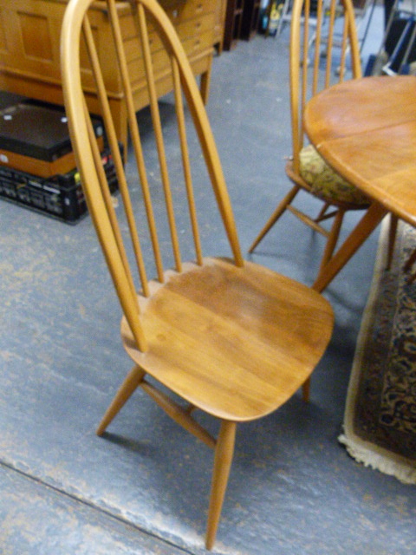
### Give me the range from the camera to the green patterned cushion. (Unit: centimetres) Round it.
185 cm

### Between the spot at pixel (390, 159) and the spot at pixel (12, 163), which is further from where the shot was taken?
The spot at pixel (12, 163)

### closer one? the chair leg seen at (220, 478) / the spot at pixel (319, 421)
The chair leg seen at (220, 478)

